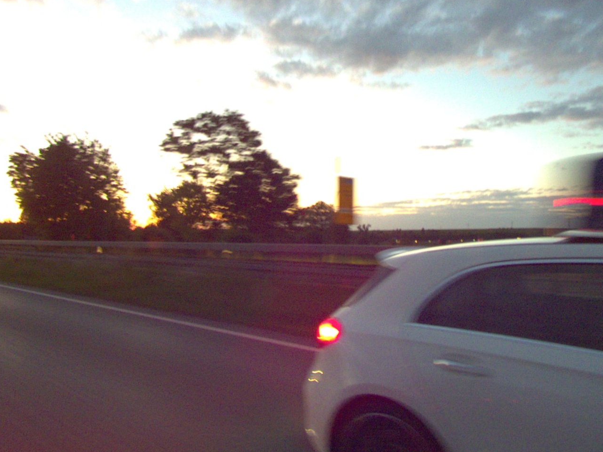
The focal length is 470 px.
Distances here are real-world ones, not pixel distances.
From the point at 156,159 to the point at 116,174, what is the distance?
12.6m

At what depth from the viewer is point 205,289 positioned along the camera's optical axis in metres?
10.5

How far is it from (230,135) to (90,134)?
2094 centimetres

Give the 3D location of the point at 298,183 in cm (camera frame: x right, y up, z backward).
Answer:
(-22, 255, -2883)

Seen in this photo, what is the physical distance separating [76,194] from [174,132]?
45.7 feet

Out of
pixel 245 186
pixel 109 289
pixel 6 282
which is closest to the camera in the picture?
pixel 109 289

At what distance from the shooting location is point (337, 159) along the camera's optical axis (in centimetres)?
2462

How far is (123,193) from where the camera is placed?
47.0 m

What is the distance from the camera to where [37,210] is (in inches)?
1891

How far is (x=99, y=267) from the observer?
1389 centimetres

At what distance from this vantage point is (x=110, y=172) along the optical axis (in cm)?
4893

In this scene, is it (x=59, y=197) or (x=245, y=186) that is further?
(x=59, y=197)

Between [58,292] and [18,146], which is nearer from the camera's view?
[58,292]

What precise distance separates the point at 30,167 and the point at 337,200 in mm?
38760

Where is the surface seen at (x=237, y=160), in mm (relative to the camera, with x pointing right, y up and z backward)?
(-4082, 4051, -30100)

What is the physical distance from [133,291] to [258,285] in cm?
281

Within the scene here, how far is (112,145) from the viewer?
46.5 metres

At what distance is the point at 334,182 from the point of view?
2422 centimetres

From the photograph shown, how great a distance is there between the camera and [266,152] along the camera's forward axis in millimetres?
29968

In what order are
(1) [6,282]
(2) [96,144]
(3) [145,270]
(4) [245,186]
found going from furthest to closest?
(2) [96,144]
(4) [245,186]
(1) [6,282]
(3) [145,270]

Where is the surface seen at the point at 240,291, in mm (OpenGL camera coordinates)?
(-1313, -1358, -10033)

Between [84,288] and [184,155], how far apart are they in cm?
2044

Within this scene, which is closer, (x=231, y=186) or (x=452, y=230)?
(x=452, y=230)
